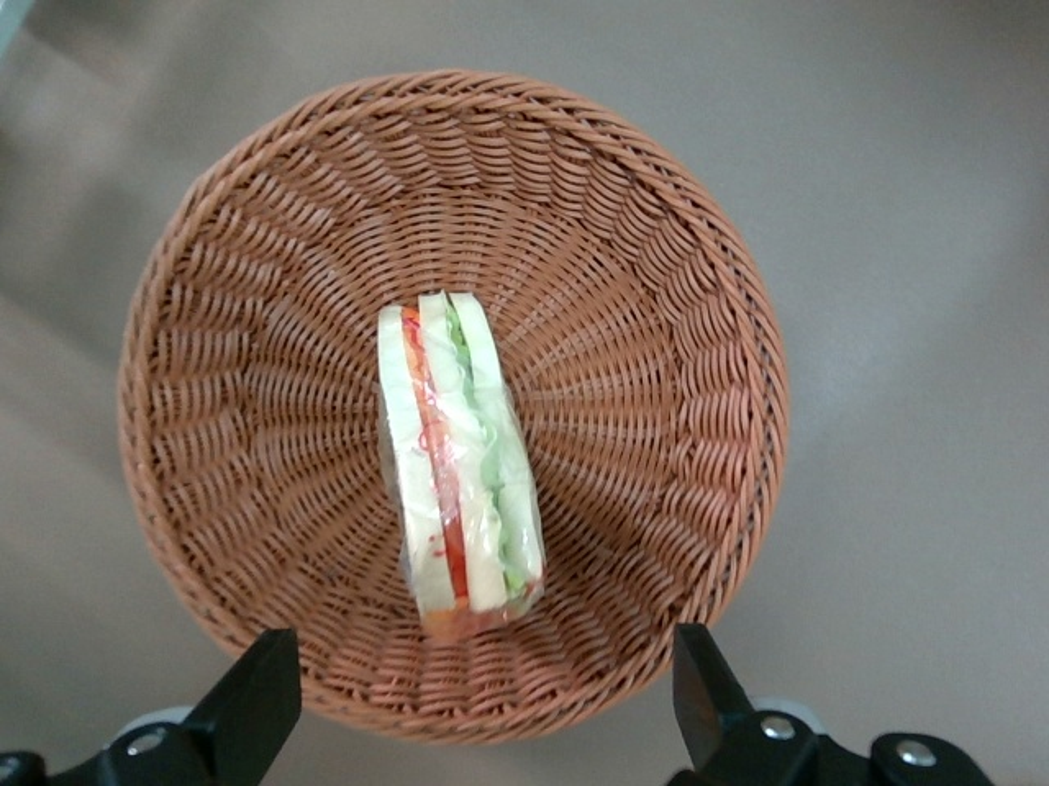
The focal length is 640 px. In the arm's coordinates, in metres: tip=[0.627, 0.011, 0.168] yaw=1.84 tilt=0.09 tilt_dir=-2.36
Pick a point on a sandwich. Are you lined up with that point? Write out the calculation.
Sandwich: pixel (461, 467)
Going straight down, the gripper lands at: (501, 536)
Error right in the image ~ -0.014 m
Error up in the image ~ 0.023 m
Image right, in the arm's axes = (cos(yaw), sin(yaw)) = (cos(1.84), sin(1.84)) = (-0.266, 0.964)
Image up, in the arm's axes = (-sin(yaw), cos(yaw)) = (-0.964, -0.266)
Move = error right * image right + error up * image up = -0.014 * (-0.266, 0.964) + 0.023 * (-0.964, -0.266) = (-0.018, -0.020) m
Target = tip + move = (0.627, 0.011) + (-0.018, -0.020) = (0.609, -0.009) m
Length of the move = sqrt((-0.018)**2 + (-0.020)**2) = 0.027 m
Lined up (within 0.02 m)? 0.027 >= 0.02, so no
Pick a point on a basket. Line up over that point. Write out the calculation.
Basket: pixel (656, 246)
Going straight down, the gripper lands at: (501, 536)
Error right in the image ~ 0.067 m
Error up in the image ~ 0.110 m
Image right, in the arm's axes = (cos(yaw), sin(yaw)) = (cos(1.84), sin(1.84)) = (-0.266, 0.964)
Image up, in the arm's axes = (-sin(yaw), cos(yaw)) = (-0.964, -0.266)
Move = error right * image right + error up * image up = 0.067 * (-0.266, 0.964) + 0.110 * (-0.964, -0.266) = (-0.124, 0.035) m
Target = tip + move = (0.627, 0.011) + (-0.124, 0.035) = (0.503, 0.046) m
Length of the move = sqrt((-0.124)**2 + 0.035**2) = 0.129 m
Lined up to begin with (within 0.02 m)? 0.129 >= 0.02, so no
